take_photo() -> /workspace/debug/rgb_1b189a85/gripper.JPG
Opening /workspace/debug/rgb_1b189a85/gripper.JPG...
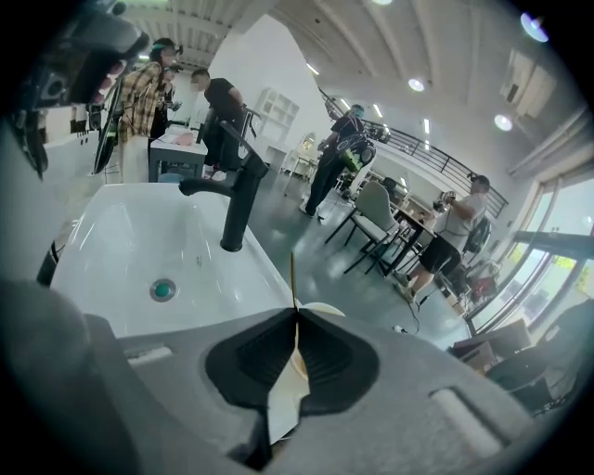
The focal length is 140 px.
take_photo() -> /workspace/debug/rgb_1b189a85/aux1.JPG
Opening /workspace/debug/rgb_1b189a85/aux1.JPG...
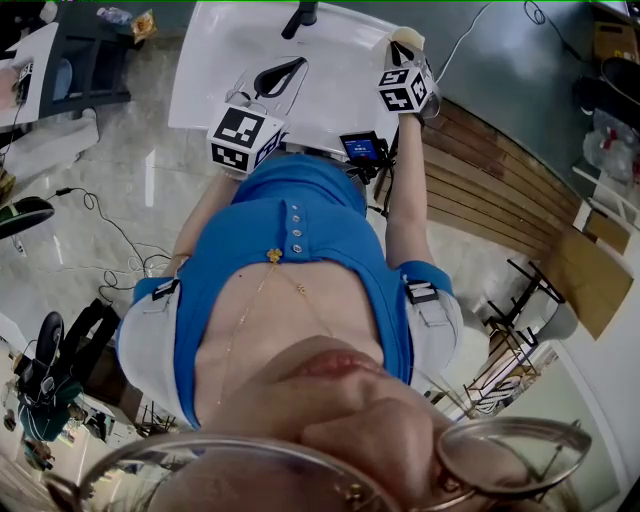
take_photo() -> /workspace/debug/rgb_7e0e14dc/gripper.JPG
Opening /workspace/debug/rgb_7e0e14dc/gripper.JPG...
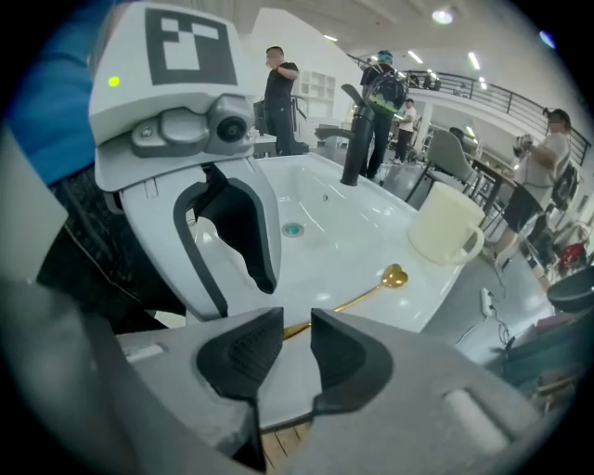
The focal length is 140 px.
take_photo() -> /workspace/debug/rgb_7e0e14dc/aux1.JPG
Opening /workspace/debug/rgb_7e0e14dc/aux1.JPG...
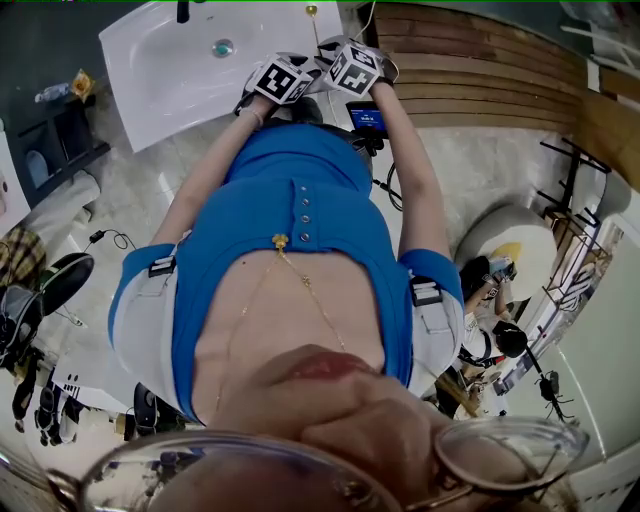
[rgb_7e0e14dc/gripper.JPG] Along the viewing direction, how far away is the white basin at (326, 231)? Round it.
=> 13 inches
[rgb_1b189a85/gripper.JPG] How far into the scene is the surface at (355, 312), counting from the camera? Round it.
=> 37 inches
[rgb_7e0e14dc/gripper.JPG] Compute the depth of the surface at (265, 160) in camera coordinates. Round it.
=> 19 inches
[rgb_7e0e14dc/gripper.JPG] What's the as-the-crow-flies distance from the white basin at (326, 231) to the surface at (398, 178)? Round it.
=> 99 inches
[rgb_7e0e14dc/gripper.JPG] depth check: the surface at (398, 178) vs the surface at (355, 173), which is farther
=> the surface at (398, 178)
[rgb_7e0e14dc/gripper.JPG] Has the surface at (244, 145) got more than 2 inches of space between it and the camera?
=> yes
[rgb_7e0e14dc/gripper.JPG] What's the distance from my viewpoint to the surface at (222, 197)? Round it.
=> 4 inches
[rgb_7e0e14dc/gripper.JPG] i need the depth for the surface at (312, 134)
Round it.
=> 110 inches
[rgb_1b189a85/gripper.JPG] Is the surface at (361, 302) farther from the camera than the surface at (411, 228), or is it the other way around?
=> the surface at (411, 228)
